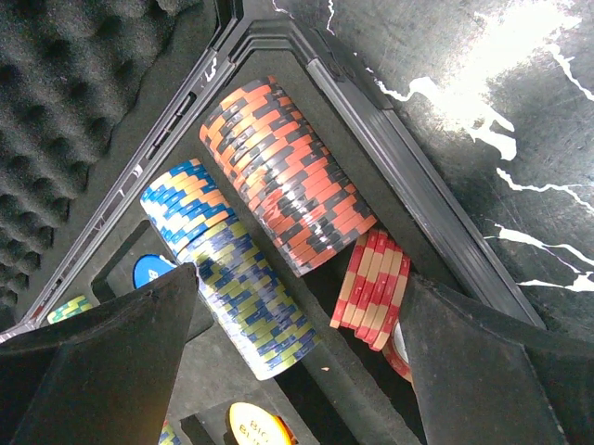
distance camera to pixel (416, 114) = 159 mm.
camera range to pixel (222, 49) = 133 mm.
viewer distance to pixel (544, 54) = 132 mm.
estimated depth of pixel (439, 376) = 103 mm.
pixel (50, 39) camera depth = 122 mm.
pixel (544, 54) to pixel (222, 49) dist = 119 mm.
